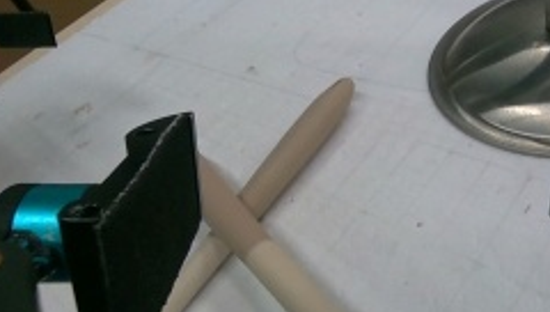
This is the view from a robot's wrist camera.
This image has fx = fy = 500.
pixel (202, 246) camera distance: 244 mm
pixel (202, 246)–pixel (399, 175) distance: 99 mm
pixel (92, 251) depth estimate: 70 mm
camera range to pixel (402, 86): 280 mm
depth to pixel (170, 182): 91 mm
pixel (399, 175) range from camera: 235 mm
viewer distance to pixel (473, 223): 200 mm
